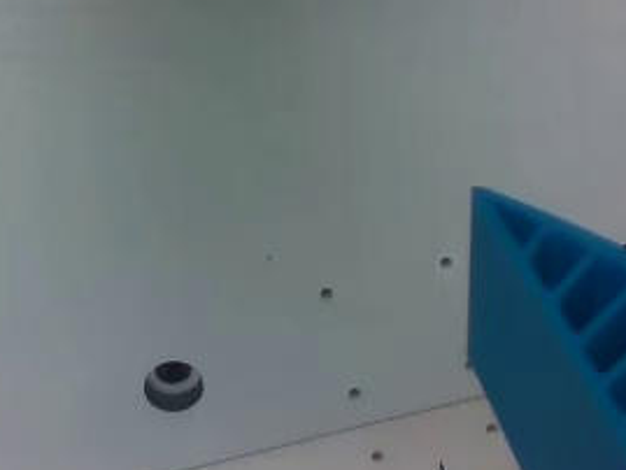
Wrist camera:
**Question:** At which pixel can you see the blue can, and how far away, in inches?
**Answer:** Not in frame.

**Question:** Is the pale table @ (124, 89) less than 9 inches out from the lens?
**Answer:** Nope.

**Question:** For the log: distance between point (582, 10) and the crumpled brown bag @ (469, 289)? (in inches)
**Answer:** Not in view.

